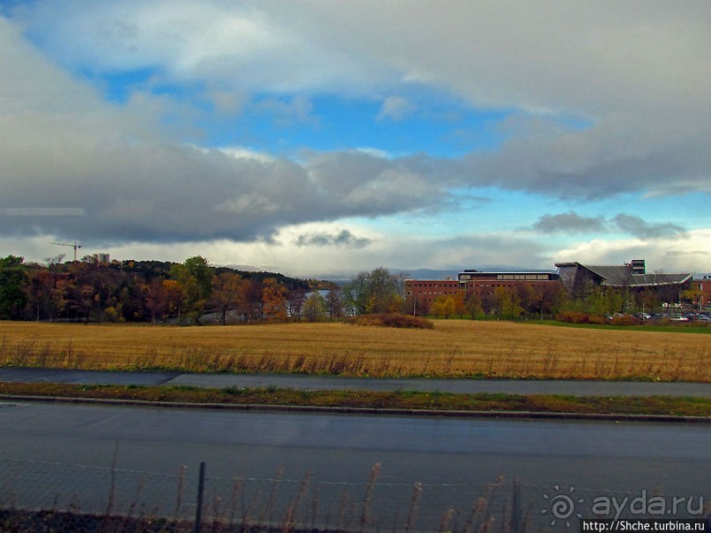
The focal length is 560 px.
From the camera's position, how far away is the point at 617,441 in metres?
10.2

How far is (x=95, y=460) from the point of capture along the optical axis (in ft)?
28.0

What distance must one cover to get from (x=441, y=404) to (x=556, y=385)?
5.65 m

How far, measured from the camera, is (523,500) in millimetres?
6598

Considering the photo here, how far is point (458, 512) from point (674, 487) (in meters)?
3.35

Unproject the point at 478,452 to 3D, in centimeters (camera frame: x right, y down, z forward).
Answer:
(207, 311, 934)

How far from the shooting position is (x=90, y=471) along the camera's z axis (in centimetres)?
764

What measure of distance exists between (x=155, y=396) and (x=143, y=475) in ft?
23.8

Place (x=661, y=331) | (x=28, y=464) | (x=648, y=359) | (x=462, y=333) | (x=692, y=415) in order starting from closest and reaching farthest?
1. (x=28, y=464)
2. (x=692, y=415)
3. (x=648, y=359)
4. (x=462, y=333)
5. (x=661, y=331)

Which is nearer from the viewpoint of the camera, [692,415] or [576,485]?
[576,485]

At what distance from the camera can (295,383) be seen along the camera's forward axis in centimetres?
1681

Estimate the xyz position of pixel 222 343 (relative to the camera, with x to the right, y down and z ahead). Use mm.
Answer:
(-8521, 4909, 35688)

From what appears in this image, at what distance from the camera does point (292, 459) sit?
8.79m

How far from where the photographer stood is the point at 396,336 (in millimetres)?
46094

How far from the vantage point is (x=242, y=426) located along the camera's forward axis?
36.9 feet

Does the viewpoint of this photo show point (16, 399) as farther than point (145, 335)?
No

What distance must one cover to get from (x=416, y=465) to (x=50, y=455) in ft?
18.8

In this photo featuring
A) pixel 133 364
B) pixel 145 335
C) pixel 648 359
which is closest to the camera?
pixel 133 364

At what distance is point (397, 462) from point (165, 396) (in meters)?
7.72

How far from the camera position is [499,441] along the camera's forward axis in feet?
33.3

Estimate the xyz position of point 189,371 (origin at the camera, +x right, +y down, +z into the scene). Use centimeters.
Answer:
(-581, 368, 1955)

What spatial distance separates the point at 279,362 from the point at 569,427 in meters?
11.8

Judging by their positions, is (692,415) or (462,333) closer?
(692,415)
